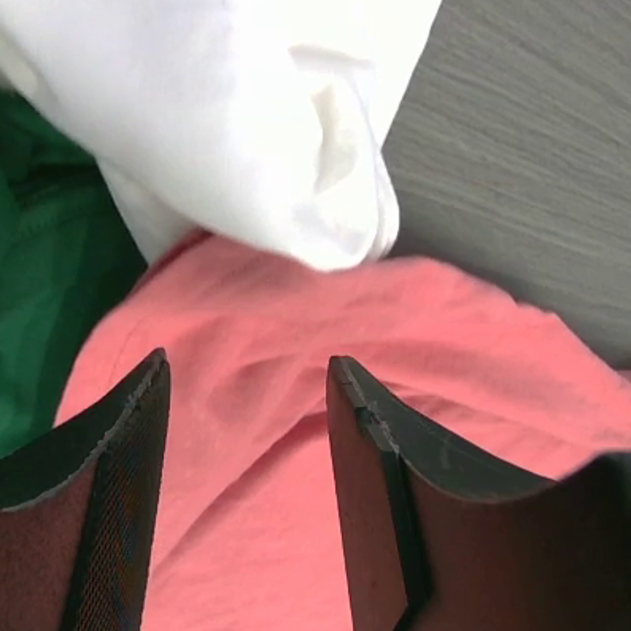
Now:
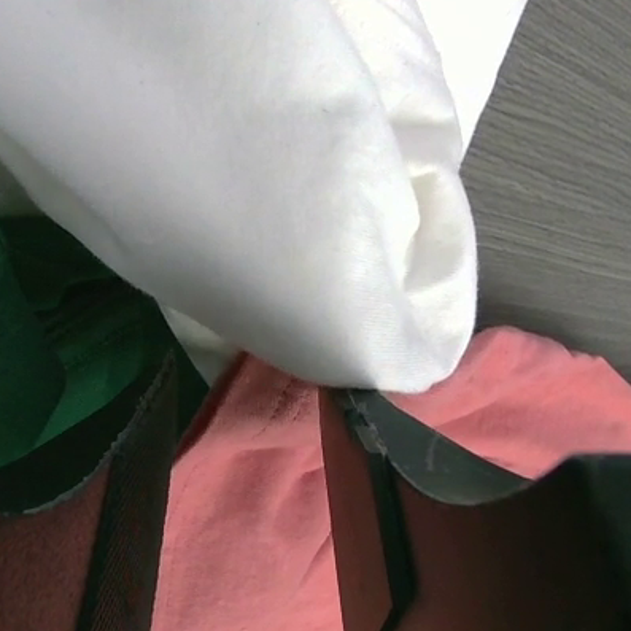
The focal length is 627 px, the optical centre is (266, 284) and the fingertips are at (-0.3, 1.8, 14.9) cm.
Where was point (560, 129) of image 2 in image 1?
[502, 95]
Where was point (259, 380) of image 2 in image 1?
[199, 268]
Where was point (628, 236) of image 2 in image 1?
[579, 207]
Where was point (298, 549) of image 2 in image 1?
[231, 432]
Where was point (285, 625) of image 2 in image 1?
[236, 551]
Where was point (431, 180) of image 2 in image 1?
[329, 94]
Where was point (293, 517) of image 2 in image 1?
[228, 404]
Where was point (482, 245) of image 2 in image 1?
[428, 197]
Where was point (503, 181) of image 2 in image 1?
[446, 139]
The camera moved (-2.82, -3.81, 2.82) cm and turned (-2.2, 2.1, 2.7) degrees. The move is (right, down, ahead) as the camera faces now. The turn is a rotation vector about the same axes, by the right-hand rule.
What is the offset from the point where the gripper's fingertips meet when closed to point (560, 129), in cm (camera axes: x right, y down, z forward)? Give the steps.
Match in image 1: (502, 95)
Lens distortion: small
Without the rotation = (502, 95) rotated by (2.2, -2.1, -2.7) degrees = (469, 61)
Parallax in x = 469 - 560 = -91 px
Pixels from centre = 469 - 266 = 203 px
Depth = (focal length × move right - pixels from centre × move ahead) / parallax = (627 × (-2.82) - 203 × 2.82) / (-91) = (-1768.14 - 572.46) / (-91) = -2340.6 / (-91) = 25.7 cm
Right of the camera ≈ 12.2 cm
Down from the camera ≈ -6.4 cm
From the fingertips = (right, down, depth) - fingertips = (12.2, -6.4, 25.7) - (-0.3, 1.8, 14.9) = (12.5, -8.2, 10.8) cm
Would the fingertips close on that exact spot? no
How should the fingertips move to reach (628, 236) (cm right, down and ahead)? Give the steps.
Match in image 1: (579, 207)
Lens distortion: small
Without the rotation = (579, 207) rotated by (2.2, -2.1, -2.7) degrees = (548, 170)
Parallax in x = 548 - 628 = -80 px
Pixels from centre = 548 - 266 = 282 px
Depth = (focal length × move right - pixels from centre × move ahead) / parallax = (627 × (-2.82) - 282 × 2.82) / (-80) = (-1768.14 - 795.24) / (-80) = -2563.38 / (-80) = 32.0 cm
Right of the camera ≈ 18.7 cm
Down from the camera ≈ -2.5 cm
From the fingertips = (right, down, depth) - fingertips = (18.7, -2.5, 32.0) - (-0.3, 1.8, 14.9) = (19.0, -4.3, 17.1) cm
Would the fingertips close on that exact spot? no
